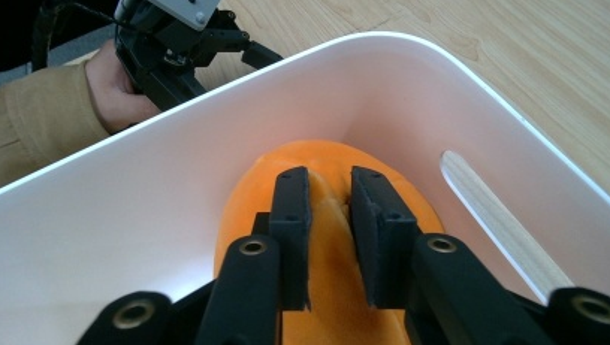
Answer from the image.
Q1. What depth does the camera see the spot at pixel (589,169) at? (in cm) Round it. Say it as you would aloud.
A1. twenty-four centimetres

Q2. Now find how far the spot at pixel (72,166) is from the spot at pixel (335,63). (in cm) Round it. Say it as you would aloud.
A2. eleven centimetres

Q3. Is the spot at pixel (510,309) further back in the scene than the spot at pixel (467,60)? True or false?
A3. false

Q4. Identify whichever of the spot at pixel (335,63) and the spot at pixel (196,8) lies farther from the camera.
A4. the spot at pixel (196,8)

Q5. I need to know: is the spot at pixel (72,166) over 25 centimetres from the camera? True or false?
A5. false

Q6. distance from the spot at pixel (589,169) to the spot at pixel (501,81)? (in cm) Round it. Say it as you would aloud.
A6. ten centimetres

